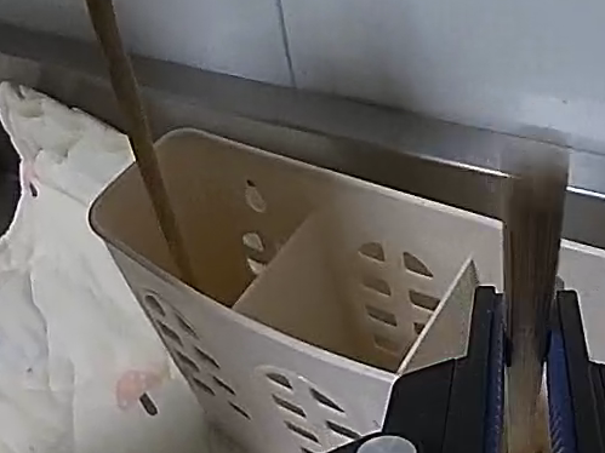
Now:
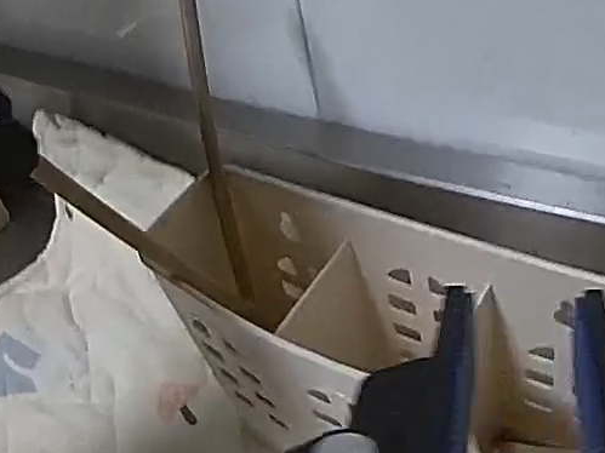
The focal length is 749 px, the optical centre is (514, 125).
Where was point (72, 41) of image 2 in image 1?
[42, 10]
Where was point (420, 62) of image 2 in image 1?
[400, 23]
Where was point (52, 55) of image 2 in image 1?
[22, 25]
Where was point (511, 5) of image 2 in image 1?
out of view
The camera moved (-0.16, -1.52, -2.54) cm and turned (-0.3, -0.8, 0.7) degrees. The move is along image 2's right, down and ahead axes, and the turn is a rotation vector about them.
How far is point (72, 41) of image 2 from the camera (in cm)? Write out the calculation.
Same point in image 1: (42, 10)
Lens distortion: too large to triangulate
Estimated depth ≈ 42.5 cm
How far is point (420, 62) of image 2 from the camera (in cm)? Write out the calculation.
Same point in image 1: (400, 23)
Lens distortion: small
With the camera's turn undone = (400, 23) rotated by (0.3, 0.8, -0.7) degrees = (409, 21)
Shift in y = 21 - 62 = -41 px
Pixels from centre = 21 - 125 = -104 px
Depth = (focal length · move down - pixels from centre · move ahead) / shift = (749 · (-1.52) - (-104) · (-2.54)) / (-41) = (-1138.48 - 264.16) / (-41) = -1402.64 / (-41) = 34.2 cm
